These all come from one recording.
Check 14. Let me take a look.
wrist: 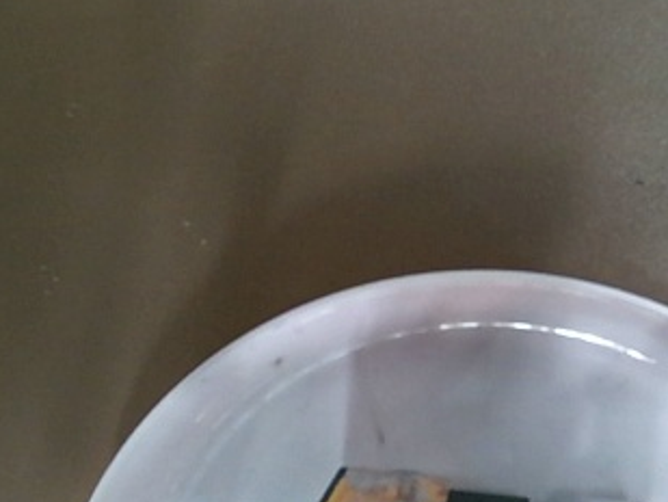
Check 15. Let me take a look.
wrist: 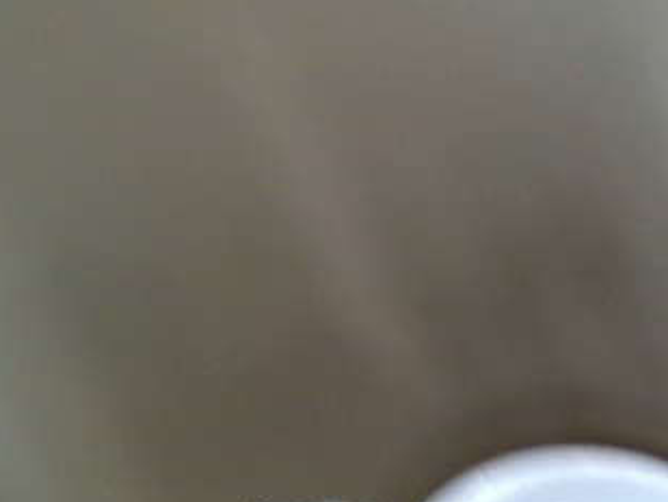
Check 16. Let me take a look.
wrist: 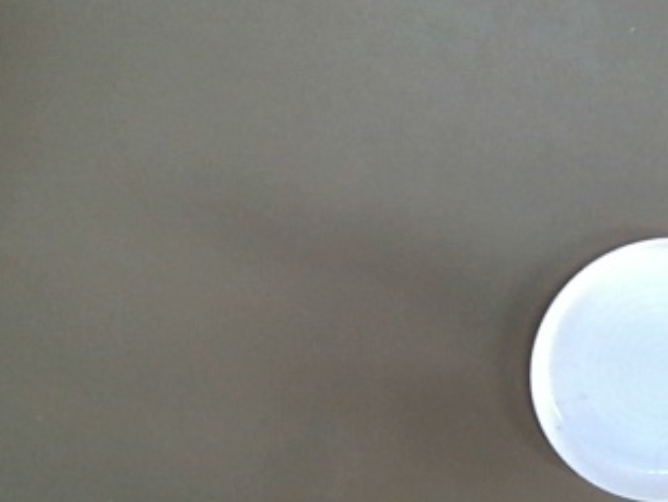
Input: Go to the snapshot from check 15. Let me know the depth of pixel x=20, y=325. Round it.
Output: 43 cm
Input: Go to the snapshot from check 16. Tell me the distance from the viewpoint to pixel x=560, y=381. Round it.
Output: 56 cm
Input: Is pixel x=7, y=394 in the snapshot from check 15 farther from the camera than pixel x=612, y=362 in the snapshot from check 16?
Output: No
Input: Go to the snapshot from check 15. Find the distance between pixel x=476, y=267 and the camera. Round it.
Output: 34 cm
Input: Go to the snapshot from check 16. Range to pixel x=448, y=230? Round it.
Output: 56 cm
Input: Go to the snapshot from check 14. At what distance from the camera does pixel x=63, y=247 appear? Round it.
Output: 20 cm
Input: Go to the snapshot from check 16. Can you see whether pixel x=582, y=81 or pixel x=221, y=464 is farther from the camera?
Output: Pixel x=221, y=464
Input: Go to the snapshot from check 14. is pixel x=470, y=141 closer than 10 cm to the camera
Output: No
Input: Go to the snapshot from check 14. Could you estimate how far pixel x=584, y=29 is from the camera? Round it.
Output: 17 cm
